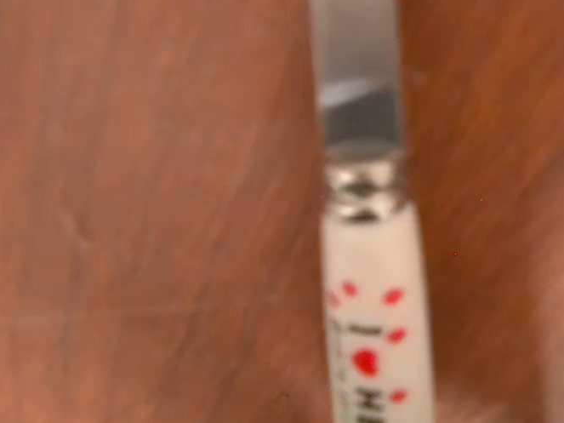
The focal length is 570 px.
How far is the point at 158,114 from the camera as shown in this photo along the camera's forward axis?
0.208 ft

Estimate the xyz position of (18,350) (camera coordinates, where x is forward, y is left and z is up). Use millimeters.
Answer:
(86, 32, -16)

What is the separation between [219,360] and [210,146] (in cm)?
3.0

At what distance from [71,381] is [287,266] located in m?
0.036

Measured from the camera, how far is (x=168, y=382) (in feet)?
0.278

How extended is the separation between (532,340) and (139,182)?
5.0 cm

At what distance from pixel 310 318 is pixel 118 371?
1.08 inches

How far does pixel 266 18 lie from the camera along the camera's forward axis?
0.055 meters

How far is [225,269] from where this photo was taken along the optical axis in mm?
72

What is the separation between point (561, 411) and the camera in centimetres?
7.5

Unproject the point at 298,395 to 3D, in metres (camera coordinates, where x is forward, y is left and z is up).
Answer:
(0.082, -0.003, -0.023)

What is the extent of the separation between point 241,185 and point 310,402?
33 mm

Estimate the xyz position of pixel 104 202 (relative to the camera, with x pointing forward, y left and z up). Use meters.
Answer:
(0.071, 0.018, 0.001)

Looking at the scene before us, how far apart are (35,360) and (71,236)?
2.1cm

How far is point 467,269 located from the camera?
0.066 metres

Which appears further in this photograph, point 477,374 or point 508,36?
point 477,374

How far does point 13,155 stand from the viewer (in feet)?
0.229

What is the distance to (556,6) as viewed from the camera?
0.048m

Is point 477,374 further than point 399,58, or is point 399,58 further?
point 477,374

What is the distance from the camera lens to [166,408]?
88 mm
